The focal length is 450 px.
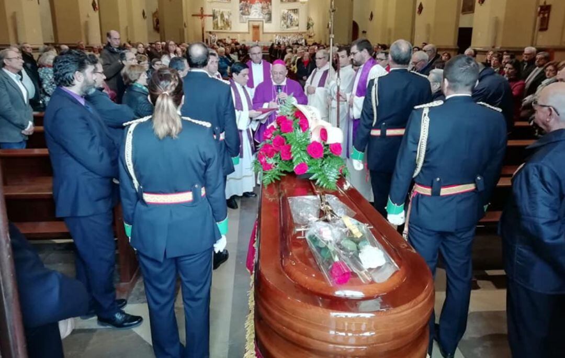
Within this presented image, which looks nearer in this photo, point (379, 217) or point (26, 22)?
point (379, 217)

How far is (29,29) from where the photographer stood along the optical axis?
899cm

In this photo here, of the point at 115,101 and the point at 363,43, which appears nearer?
the point at 363,43

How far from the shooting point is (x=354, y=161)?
12.7 feet

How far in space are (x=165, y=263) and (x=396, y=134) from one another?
7.50 feet

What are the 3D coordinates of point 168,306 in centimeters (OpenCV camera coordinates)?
(-63, 71, 251)

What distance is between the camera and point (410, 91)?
148 inches

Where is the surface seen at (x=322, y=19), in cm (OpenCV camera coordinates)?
(247, -984, 2792)

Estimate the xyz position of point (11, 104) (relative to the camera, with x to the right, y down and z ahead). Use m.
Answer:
(-2.78, -0.77, 4.65)

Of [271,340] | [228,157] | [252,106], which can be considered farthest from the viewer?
[252,106]

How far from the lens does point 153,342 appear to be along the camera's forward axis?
8.55 feet

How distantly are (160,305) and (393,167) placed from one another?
2290 mm

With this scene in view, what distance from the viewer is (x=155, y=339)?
8.45ft

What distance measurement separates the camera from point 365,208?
87.1 inches

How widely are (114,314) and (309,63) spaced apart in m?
10.7

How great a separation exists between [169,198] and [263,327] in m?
0.93

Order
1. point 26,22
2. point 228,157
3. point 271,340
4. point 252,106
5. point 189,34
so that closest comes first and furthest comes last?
point 271,340 < point 228,157 < point 252,106 < point 26,22 < point 189,34

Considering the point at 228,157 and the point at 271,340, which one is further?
the point at 228,157

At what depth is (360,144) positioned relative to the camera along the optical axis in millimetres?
3936

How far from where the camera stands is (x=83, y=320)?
313 centimetres

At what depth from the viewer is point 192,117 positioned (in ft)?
13.4

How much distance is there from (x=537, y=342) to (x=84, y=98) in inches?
122

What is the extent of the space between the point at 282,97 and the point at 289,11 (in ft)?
99.0
